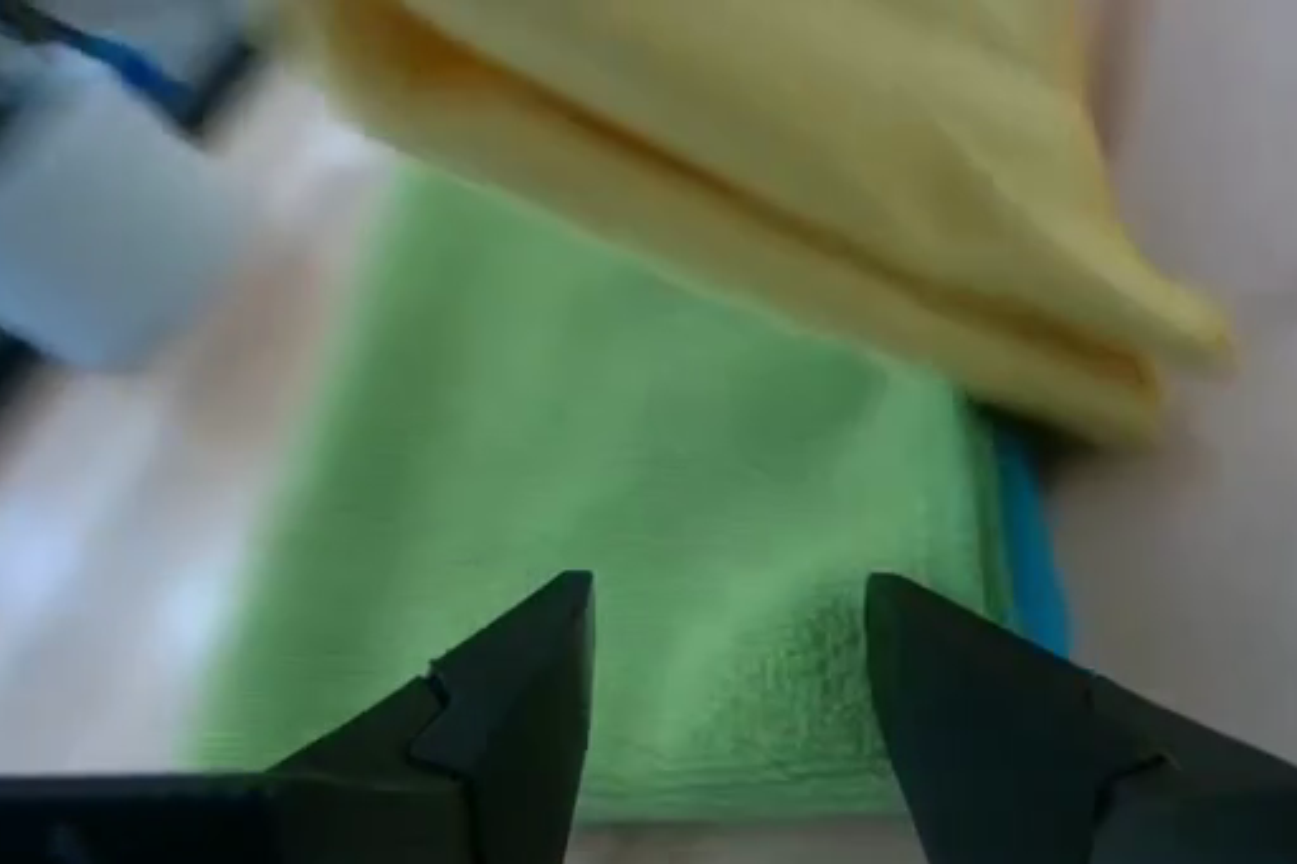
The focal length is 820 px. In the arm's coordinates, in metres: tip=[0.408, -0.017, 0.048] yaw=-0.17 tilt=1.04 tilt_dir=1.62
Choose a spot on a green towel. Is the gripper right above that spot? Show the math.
Green towel: pixel (578, 419)
Where the gripper would land: (778, 678)
Gap right in the picture ≈ -0.040 m
Gap up in the picture ≈ 0.069 m
Picture right, in the arm's axes = (cos(yaw), sin(yaw)) = (cos(-0.17), sin(-0.17)) = (0.986, -0.169)
Picture up, in the arm's axes = (-sin(yaw), cos(yaw)) = (0.169, 0.986)
Move = gap right · picture right + gap up · picture up = -0.040 · (0.986, -0.169) + 0.069 · (0.169, 0.986) = (-0.028, 0.075) m
New position = tip + move = (0.408, -0.017) + (-0.028, 0.075) = (0.380, 0.058) m
Distance to move = √((-0.028)² + 0.075²) = 0.080 m
Lined up (within 0.02 m)? 0.080 ≥ 0.02, so no
